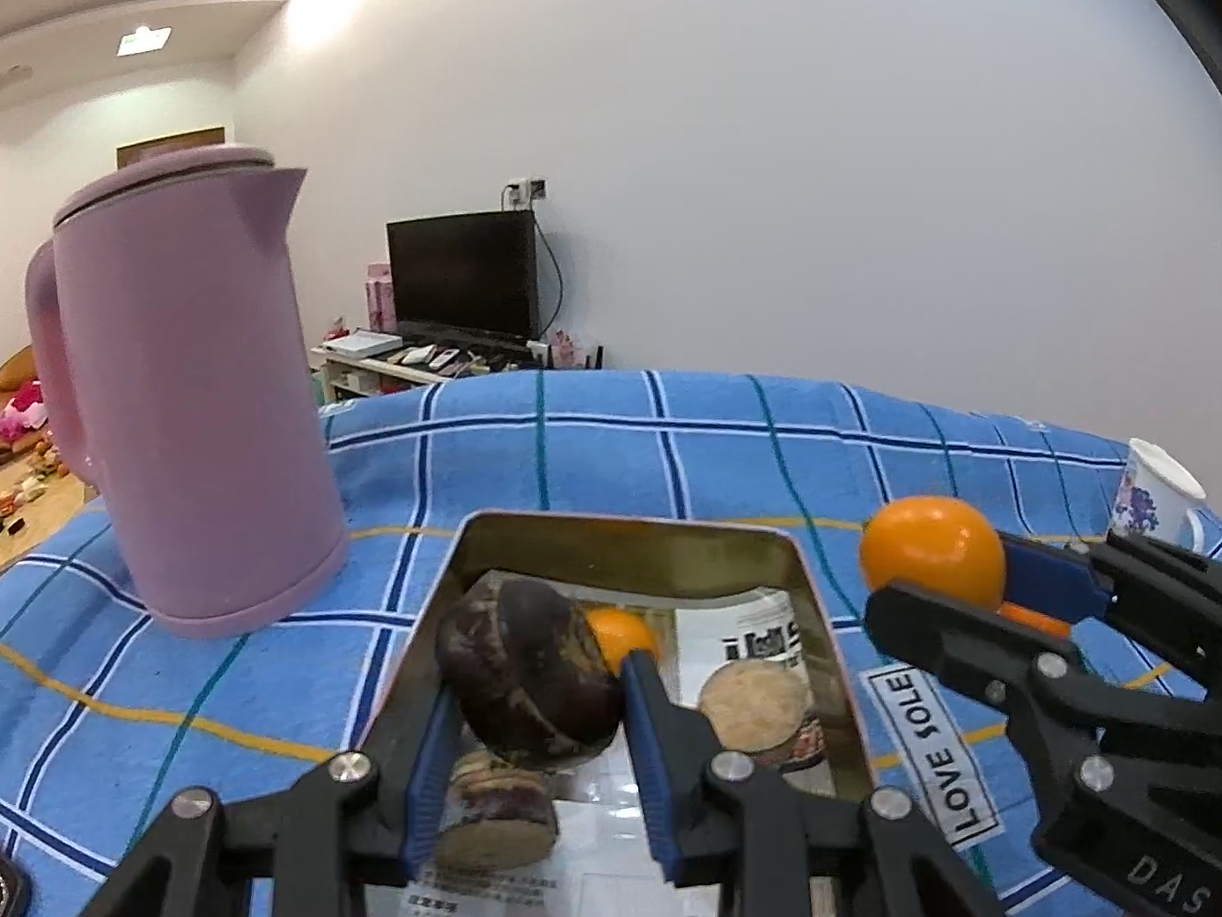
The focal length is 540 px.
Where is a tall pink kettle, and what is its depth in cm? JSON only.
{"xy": [163, 306], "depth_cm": 16.3}
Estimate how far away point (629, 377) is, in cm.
36.6
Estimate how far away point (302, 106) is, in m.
2.129
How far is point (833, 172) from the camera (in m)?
0.963
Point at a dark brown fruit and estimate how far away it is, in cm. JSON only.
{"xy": [530, 680], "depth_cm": 9.5}
